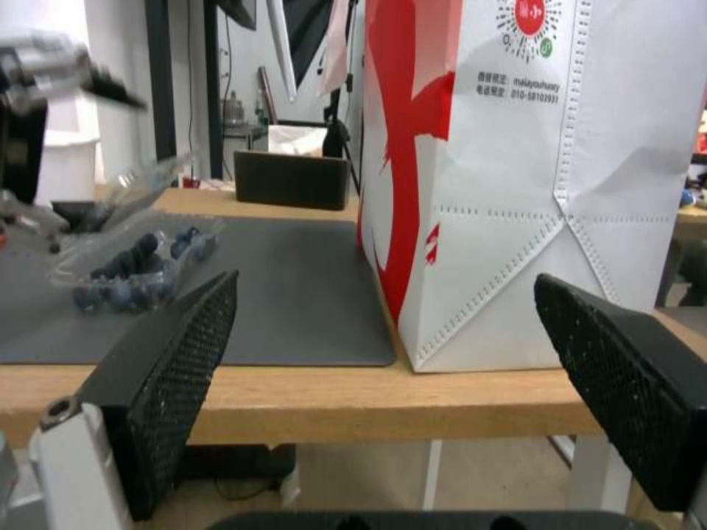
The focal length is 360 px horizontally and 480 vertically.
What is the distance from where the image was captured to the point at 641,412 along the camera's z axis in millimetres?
78

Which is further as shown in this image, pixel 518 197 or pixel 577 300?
pixel 518 197

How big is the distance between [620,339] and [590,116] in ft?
0.55

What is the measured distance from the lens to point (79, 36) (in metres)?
0.74

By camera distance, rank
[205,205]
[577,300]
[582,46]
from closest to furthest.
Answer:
1. [577,300]
2. [582,46]
3. [205,205]

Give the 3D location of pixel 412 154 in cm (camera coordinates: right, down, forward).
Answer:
(4.0, -5.9, 24.5)

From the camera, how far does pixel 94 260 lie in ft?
1.32

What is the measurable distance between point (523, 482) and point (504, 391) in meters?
1.32

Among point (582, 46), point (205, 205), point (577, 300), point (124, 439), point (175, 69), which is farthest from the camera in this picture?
point (175, 69)

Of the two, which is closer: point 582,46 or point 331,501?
point 582,46

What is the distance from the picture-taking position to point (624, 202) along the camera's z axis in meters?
0.23

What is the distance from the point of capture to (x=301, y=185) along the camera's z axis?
70.7 centimetres

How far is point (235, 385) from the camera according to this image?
235 mm

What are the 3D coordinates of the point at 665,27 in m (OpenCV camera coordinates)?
(0.182, -0.106, 0.206)

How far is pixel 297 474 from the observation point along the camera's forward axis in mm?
1239

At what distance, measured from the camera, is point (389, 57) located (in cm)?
28.6

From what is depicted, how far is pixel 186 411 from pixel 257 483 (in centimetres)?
125.9

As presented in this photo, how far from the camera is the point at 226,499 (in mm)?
1137

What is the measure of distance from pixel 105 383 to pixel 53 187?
56.5 centimetres

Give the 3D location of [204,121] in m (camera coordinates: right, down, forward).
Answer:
(-0.566, -0.417, 1.338)

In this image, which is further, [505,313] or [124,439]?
[505,313]

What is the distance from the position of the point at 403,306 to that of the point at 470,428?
0.08m

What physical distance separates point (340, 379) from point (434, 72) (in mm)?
161
